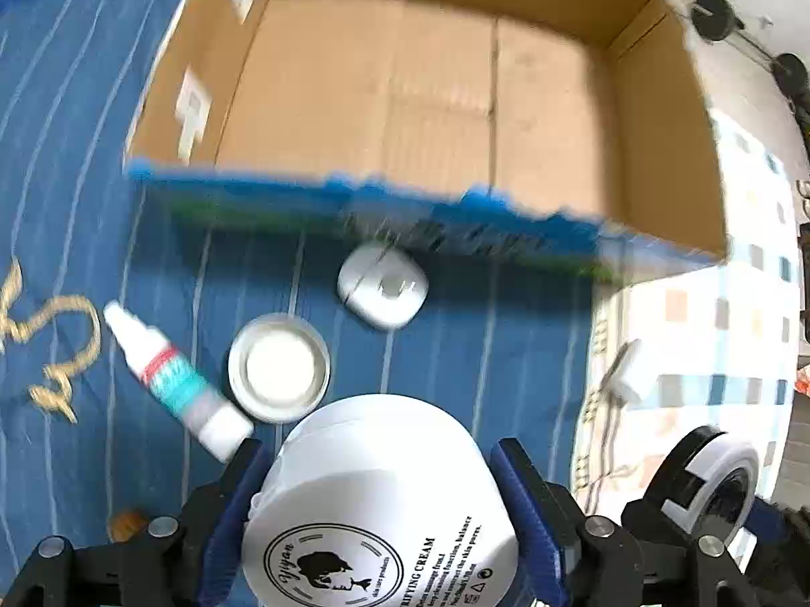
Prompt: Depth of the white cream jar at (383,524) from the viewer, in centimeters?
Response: 7.9 cm

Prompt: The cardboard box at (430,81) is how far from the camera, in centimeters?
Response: 28.9 cm

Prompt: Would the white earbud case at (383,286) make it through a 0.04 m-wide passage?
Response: no

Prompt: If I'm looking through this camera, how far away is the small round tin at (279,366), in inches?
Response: 10.7 in

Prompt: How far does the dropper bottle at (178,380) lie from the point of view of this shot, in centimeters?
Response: 26.4 cm

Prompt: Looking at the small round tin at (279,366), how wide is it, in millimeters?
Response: 69 mm

